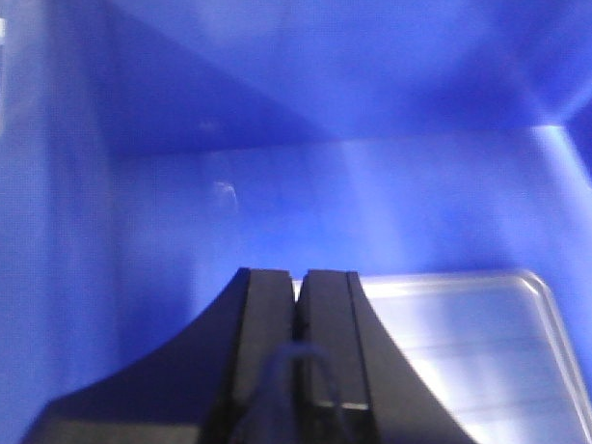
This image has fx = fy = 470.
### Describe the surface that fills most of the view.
It is a smooth, shiny blue surface with flat panels and straight edges.

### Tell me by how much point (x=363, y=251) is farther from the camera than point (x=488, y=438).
2.0 inches

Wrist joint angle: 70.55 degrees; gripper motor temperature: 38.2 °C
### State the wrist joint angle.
70.55 degrees

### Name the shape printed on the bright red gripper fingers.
The gripper fingers are black, with no printed shape visible.

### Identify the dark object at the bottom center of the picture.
It is a pair of black gripper fingers held close together.

